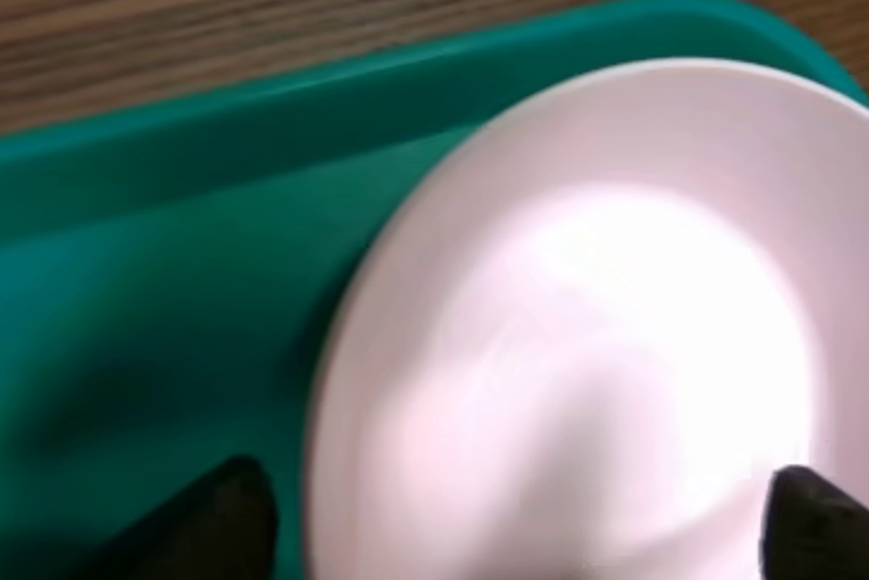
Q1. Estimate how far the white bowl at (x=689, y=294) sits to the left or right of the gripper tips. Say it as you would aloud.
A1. Three centimetres to the right.

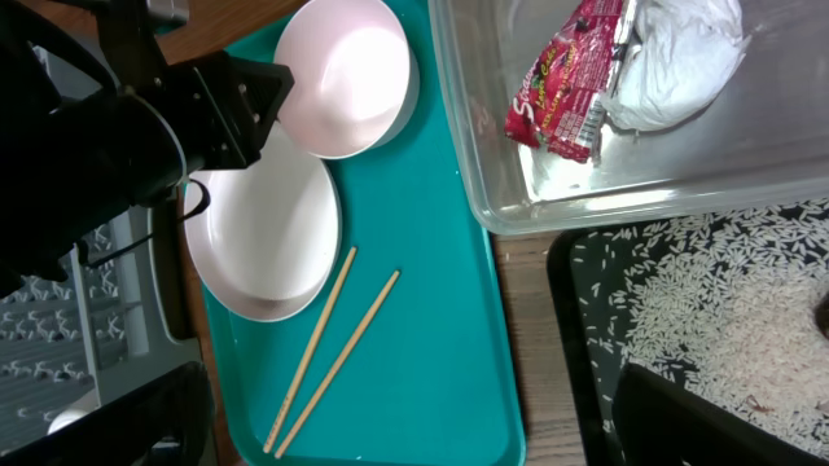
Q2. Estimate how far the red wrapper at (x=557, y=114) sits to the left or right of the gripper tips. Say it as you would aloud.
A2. Nine centimetres to the right.

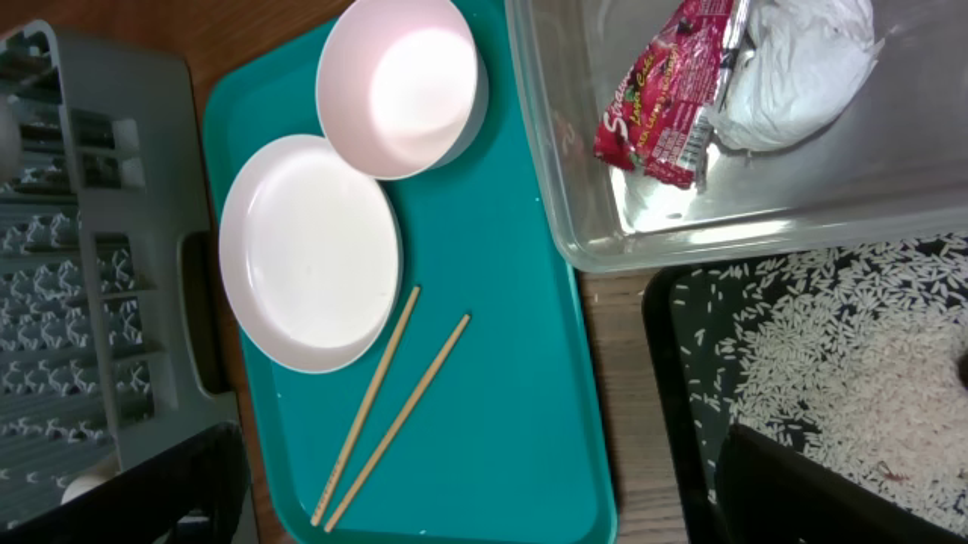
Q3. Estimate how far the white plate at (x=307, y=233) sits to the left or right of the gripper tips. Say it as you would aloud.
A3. Fourteen centimetres to the left.

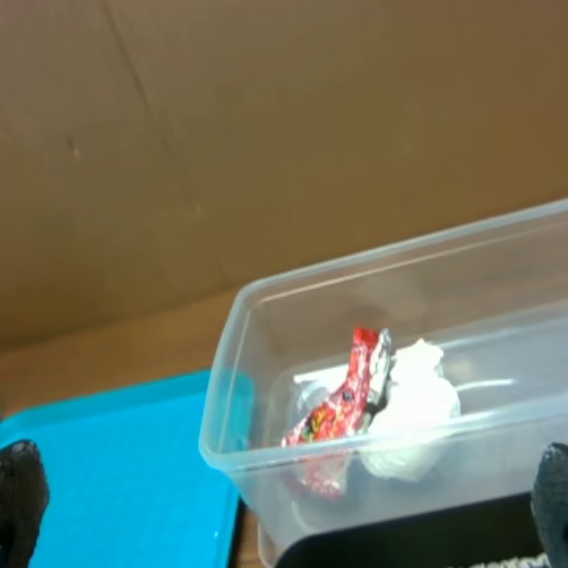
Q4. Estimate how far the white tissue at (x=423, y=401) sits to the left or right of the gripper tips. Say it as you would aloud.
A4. Nine centimetres to the right.

